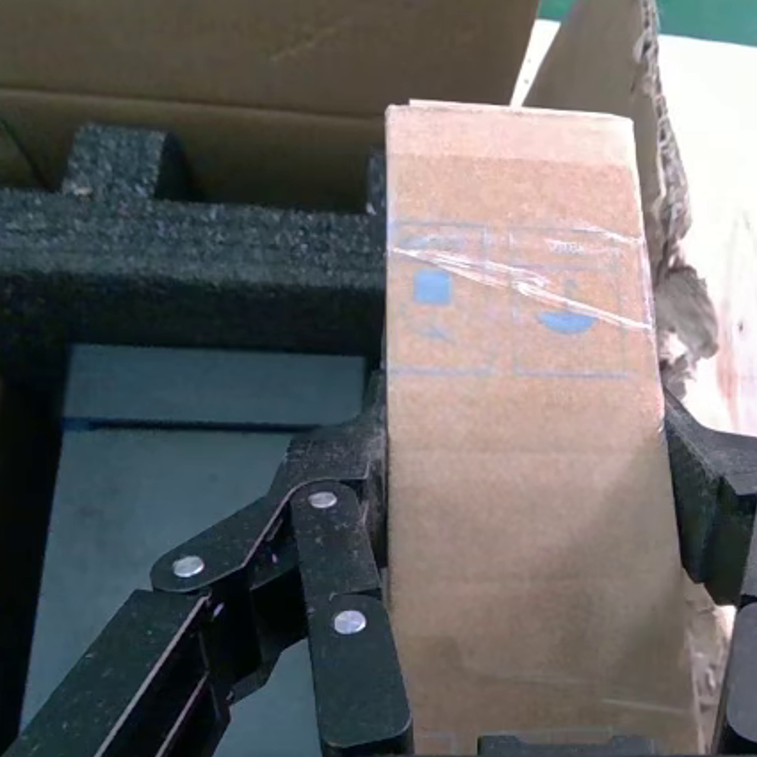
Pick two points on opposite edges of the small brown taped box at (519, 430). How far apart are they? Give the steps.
Physical size ≈ 5.1 cm
Opposite edges: (389, 442), (660, 418)
Size in pixels = √((660 - 389)² + (442 - 418)²) = 272 px
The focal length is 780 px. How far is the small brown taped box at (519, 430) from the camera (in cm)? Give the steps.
Distance from the camera = focal length · physical size / size in pixels = 780 · 5.1 / 272 = 14.6 cm
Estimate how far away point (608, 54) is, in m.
0.25
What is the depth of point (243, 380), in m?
0.40
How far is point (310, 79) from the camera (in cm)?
34.1
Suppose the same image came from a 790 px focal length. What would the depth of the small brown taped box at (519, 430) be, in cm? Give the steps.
Distance from the camera = focal length · physical size / size in pixels = 790 · 5.1 / 272 = 14.8 cm
